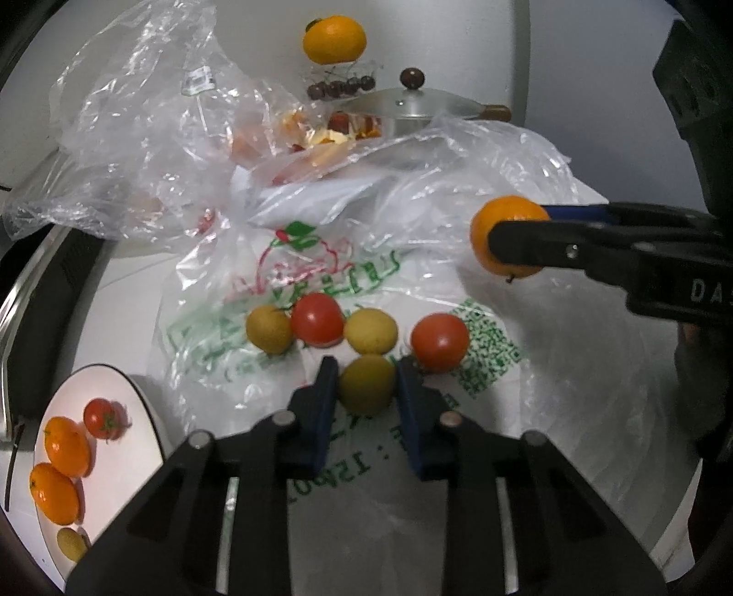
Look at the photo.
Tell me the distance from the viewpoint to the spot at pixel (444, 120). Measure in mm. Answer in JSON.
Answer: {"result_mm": 151}
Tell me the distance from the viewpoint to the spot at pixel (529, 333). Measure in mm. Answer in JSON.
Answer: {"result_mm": 140}
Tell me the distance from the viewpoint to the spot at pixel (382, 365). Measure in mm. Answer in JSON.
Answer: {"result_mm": 116}
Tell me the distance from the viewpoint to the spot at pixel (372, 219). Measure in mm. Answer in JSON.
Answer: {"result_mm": 163}
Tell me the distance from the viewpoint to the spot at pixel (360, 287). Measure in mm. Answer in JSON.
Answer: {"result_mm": 171}
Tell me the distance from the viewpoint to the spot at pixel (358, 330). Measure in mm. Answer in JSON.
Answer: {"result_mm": 132}
